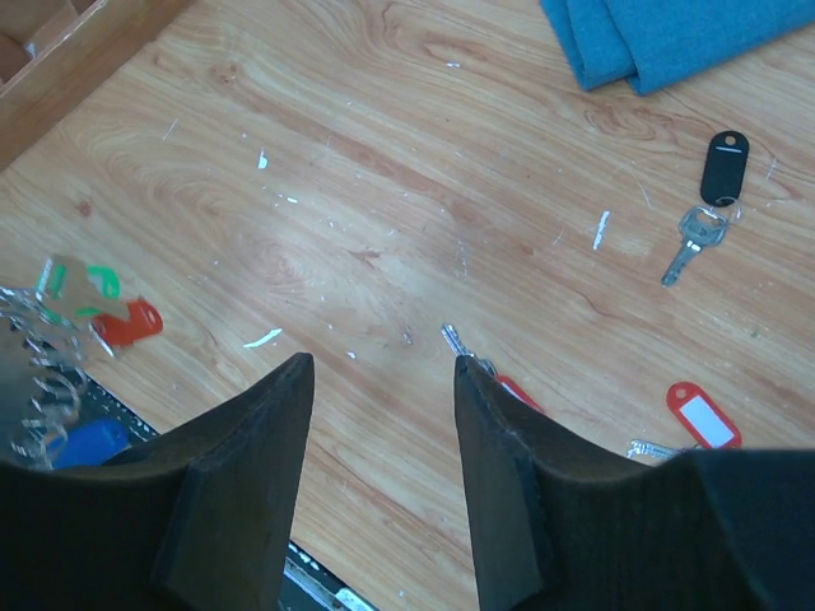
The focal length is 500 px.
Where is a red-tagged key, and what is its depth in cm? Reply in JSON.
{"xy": [692, 404], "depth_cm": 29.5}
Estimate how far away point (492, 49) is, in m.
0.344
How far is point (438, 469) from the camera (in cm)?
33.1
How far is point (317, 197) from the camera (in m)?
0.369
